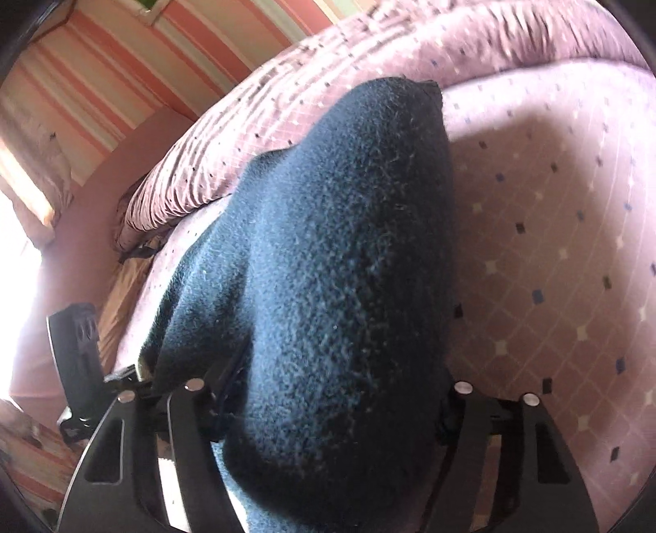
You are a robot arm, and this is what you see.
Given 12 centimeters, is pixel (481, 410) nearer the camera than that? yes
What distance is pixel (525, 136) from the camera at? 15.7 centimeters
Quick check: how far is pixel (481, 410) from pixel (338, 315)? 5.8 centimeters
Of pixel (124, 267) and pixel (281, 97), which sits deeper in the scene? pixel (124, 267)
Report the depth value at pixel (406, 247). 8.1 centimeters
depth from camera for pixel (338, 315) 7.4 centimeters
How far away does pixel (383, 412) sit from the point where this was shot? 6.1 centimeters
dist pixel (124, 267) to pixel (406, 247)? 110.1 centimeters
